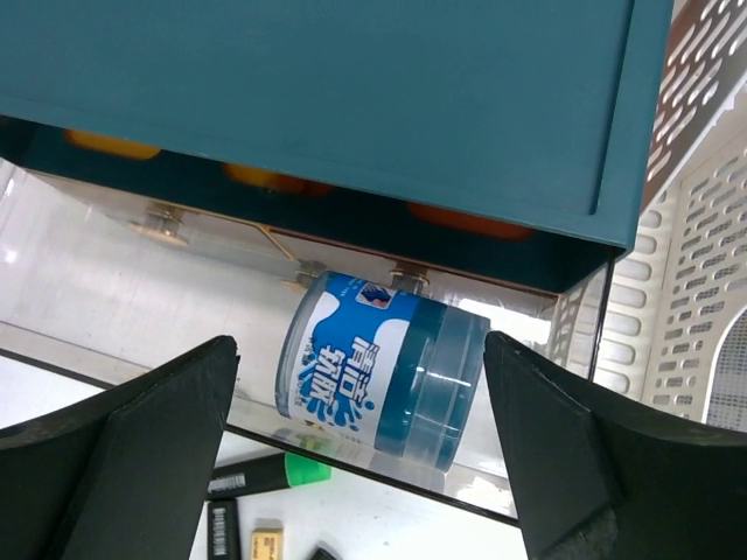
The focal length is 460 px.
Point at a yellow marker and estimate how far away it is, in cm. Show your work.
Pixel: (265, 539)
Edges: (251, 544), (281, 544)
Apparent size = 281 - 251 = 30 px
Actual size ≈ 2.4 cm
Depth = focal length · actual size / apparent size = 460 · 2.4 / 30 = 36.8 cm
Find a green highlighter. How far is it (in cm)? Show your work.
Pixel: (278, 471)
Edges: (264, 457), (270, 490)
Apparent size = √((270 - 264)² + (490 - 457)²) = 34 px
Actual size ≈ 2.5 cm
Depth = focal length · actual size / apparent size = 460 · 2.5 / 34 = 33.8 cm
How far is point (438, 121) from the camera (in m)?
0.172
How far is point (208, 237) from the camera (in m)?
0.328
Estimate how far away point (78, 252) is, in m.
0.437
